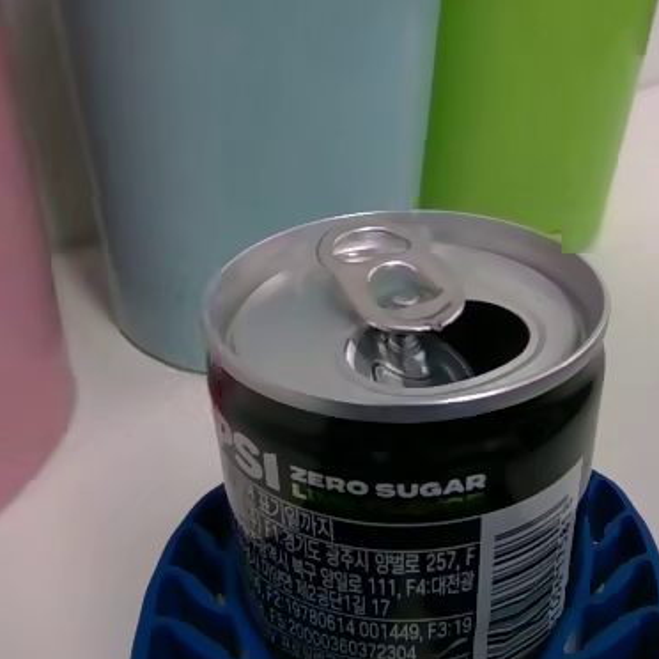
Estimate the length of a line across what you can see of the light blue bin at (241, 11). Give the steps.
Actual span: about 13.8 cm
Opposite edges: (71, 58), (429, 89)
Span in pixels = sqrt((429 - 71)^2 + (89 - 58)^2) = 359 px
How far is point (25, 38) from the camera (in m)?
0.340
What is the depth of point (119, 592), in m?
0.219
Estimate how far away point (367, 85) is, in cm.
25.8
